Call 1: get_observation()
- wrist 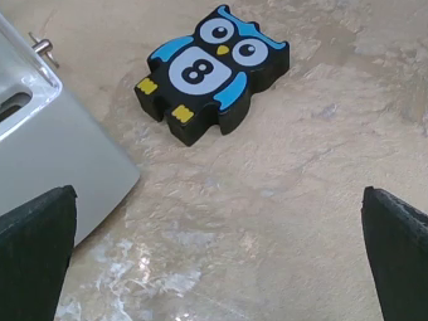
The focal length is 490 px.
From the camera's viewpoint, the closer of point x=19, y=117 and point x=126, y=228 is point x=19, y=117.
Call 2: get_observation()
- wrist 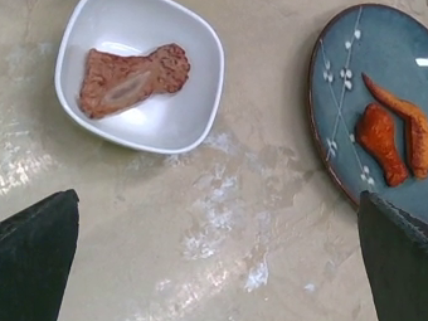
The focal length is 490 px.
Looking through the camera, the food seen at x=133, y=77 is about 13 in away.
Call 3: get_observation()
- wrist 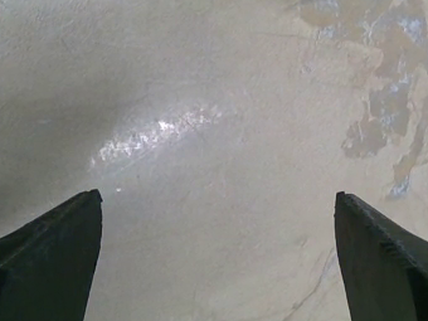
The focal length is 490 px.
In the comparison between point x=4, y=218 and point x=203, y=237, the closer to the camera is point x=4, y=218.
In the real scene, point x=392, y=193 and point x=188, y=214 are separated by 6 in, point to point.
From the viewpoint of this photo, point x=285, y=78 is 10 in away.
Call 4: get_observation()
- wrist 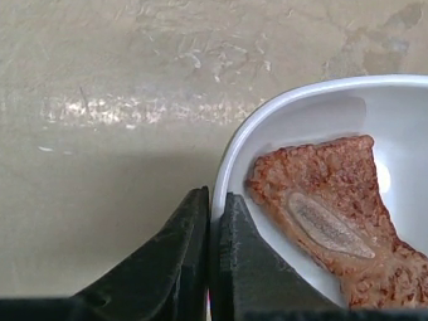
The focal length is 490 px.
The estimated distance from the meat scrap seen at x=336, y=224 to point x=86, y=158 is 5 in.
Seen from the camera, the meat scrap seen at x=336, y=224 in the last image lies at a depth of 6 in.
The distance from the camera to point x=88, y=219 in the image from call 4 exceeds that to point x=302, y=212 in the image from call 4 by 3 in.
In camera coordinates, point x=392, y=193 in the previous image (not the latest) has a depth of 12 in.
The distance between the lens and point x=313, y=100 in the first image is 9 in.
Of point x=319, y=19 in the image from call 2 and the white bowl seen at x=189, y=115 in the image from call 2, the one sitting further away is point x=319, y=19 in the image from call 2.
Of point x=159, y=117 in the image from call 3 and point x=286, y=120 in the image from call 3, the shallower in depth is point x=159, y=117 in the image from call 3.
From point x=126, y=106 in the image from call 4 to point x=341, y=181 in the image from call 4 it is 5 in.
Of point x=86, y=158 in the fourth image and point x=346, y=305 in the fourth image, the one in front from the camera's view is point x=346, y=305 in the fourth image.
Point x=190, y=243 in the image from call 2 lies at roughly 13 in from the camera.
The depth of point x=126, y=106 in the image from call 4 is 9 in.
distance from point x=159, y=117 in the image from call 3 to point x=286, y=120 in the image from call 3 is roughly 3 in
